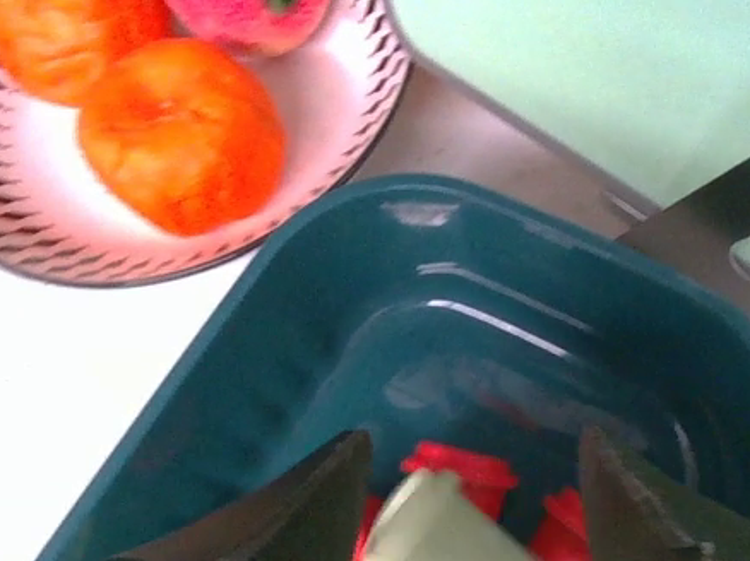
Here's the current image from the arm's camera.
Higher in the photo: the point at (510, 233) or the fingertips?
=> the point at (510, 233)
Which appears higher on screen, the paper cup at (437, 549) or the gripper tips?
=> the gripper tips
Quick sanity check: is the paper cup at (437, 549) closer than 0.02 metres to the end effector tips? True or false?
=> false
